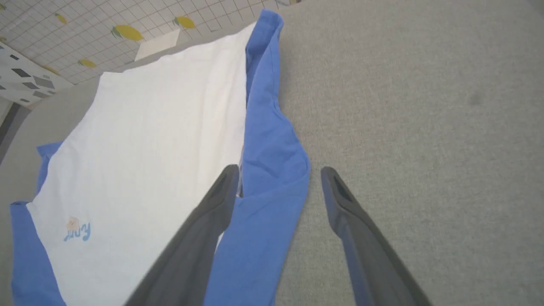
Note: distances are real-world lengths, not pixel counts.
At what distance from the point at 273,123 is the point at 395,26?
20.0cm

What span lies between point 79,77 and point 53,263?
1.226m

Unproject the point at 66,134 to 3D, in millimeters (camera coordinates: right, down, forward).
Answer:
(-391, -34, 387)

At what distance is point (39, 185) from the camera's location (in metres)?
0.355

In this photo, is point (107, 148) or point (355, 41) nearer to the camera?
point (355, 41)

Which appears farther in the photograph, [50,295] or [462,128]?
[50,295]

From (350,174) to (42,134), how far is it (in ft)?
2.029

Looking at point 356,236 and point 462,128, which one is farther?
point 462,128

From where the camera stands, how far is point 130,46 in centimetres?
93.9

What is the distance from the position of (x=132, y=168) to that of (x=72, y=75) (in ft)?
4.125

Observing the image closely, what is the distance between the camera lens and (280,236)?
19.6cm

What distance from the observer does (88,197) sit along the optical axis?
0.298m

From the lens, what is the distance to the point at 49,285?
0.271 meters

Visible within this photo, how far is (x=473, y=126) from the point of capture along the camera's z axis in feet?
0.632

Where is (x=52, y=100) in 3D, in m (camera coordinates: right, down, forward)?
(-0.548, -0.130, 0.500)

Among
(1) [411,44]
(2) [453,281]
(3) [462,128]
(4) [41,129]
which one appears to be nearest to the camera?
(2) [453,281]

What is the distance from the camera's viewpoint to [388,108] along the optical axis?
21.7cm

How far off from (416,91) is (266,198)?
191mm

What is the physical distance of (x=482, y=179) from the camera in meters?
0.175

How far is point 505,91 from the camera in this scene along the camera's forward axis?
0.640 feet

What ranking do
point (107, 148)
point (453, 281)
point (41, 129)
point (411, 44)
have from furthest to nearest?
point (41, 129) > point (107, 148) > point (411, 44) > point (453, 281)

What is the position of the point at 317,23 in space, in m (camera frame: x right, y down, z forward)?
(0.065, -0.186, 0.297)

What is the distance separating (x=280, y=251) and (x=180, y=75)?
30.8 centimetres
